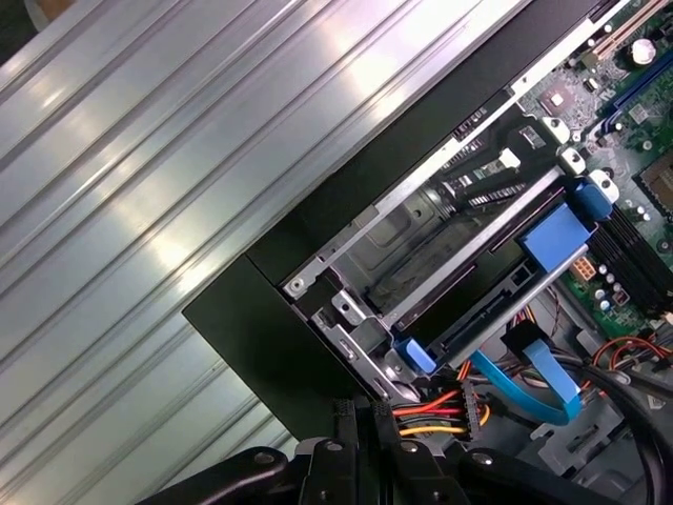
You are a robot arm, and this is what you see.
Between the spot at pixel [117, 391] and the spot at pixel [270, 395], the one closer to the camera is the spot at pixel [270, 395].
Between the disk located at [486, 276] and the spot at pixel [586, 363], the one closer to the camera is the disk located at [486, 276].
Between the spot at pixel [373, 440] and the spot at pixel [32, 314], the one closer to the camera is the spot at pixel [373, 440].
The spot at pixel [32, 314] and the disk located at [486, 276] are 35 centimetres apart.
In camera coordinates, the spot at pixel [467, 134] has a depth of 17 centimetres.
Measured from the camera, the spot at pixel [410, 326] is 19 centimetres away.
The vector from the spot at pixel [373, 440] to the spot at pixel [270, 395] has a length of 6 centimetres.
